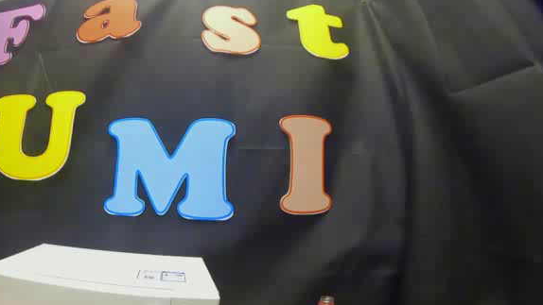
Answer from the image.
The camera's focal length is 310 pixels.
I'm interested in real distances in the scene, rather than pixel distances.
**Question:** I'm wondering how far the spot at (171, 150) is from the spot at (174, 100).
**Answer:** I'd say 165 mm.

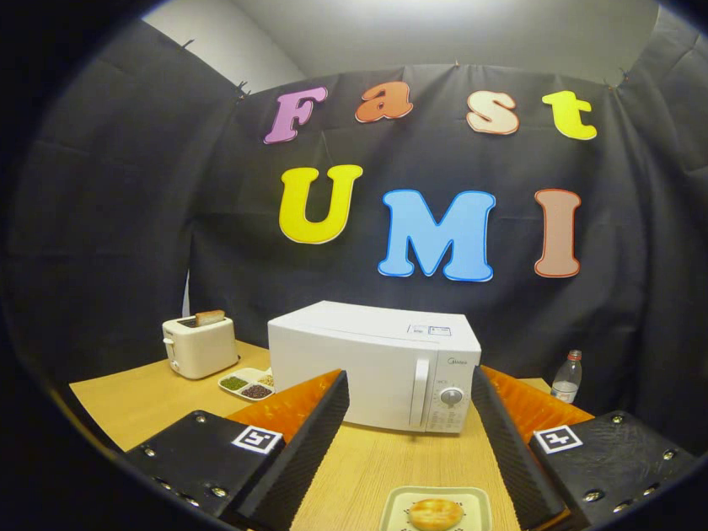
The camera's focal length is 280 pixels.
**Question:** I'm wondering how far the spot at (235, 116) is from the white microwave at (372, 366).
**Answer:** I'd say 1400 mm.

